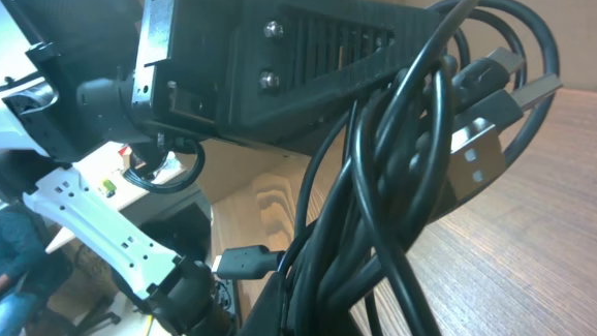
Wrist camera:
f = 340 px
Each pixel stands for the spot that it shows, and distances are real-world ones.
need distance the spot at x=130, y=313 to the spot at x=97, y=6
254 cm.
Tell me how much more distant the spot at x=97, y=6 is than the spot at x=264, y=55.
5 cm.
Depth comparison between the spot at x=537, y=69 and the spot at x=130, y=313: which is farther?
The spot at x=130, y=313.
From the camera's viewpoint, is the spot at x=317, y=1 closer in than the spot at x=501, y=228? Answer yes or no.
Yes.
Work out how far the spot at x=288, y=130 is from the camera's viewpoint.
14 cm.
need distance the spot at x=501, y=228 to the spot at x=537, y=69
42 cm.
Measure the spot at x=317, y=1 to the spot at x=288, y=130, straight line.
5 cm.
